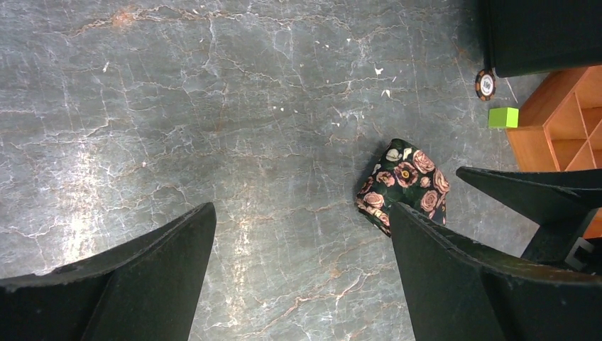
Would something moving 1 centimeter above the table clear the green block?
no
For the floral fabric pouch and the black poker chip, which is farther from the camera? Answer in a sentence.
I think the black poker chip.
